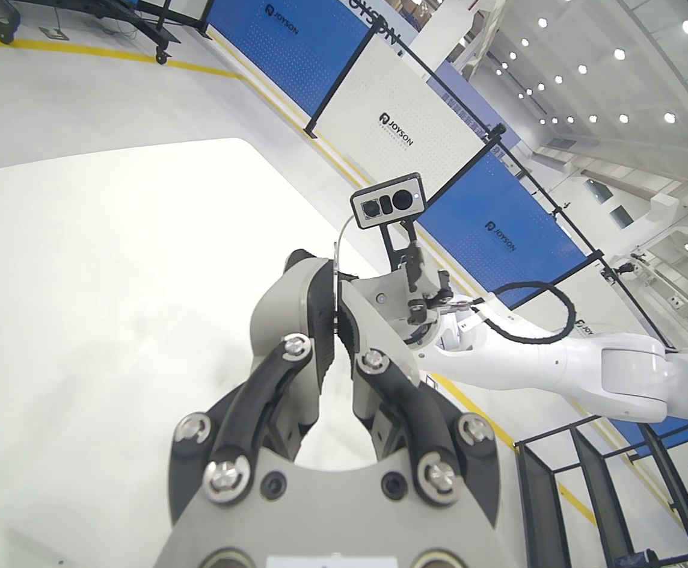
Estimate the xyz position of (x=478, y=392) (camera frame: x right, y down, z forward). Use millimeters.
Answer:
(989, 798, 2092)

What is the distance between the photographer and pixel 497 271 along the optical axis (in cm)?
305.6

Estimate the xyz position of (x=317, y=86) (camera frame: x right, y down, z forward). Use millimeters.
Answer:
(-261, -1924, 2762)

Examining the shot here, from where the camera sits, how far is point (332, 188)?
2599 mm

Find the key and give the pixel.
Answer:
(335, 257)

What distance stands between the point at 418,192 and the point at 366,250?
2056mm

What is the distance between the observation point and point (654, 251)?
3.905 meters

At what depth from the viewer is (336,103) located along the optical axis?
2.791 meters

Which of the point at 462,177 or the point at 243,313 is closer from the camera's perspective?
the point at 243,313

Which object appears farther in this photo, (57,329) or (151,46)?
(151,46)

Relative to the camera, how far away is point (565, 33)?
4.138 m

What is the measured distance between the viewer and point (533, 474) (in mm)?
1797

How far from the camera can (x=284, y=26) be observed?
255.9 centimetres

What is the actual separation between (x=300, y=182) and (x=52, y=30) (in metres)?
1.647

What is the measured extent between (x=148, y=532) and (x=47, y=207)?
0.299 metres

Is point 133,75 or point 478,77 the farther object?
point 478,77

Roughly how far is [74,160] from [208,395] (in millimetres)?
303

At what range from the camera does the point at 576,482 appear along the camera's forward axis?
88.90 inches
